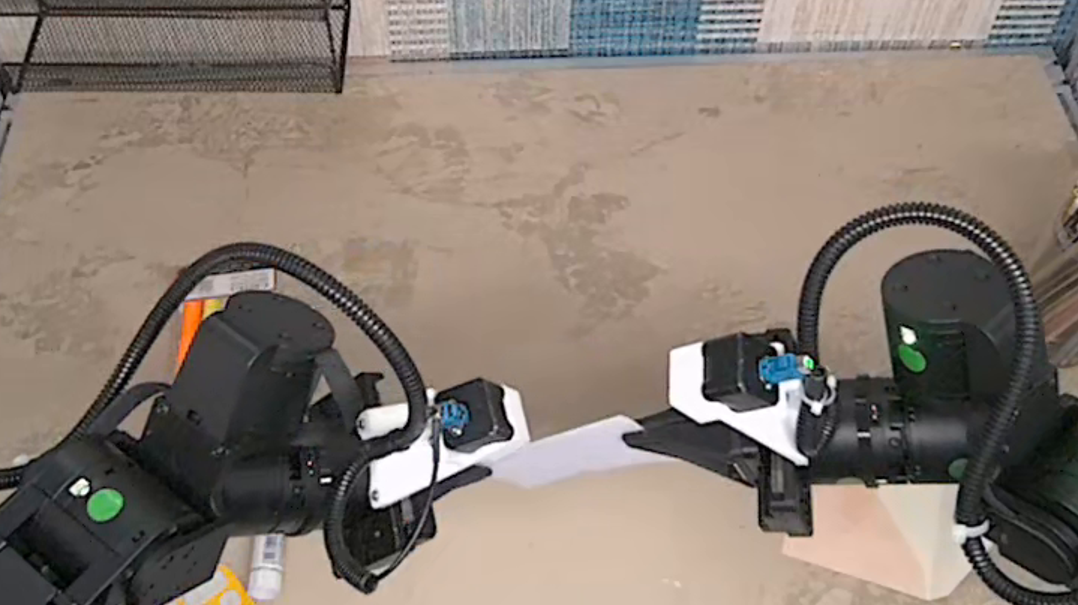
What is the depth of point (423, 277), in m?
1.07
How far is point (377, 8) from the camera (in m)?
1.20
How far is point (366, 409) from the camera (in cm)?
64.0
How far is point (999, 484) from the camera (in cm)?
55.1
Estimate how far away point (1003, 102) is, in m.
1.19
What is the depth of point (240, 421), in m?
0.54
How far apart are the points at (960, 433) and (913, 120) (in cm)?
65.6
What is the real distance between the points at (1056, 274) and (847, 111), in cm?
31.0
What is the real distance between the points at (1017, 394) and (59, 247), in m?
0.87
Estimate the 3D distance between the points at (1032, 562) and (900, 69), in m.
0.78
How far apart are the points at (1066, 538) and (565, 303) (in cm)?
56.9
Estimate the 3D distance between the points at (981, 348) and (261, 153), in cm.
79.1
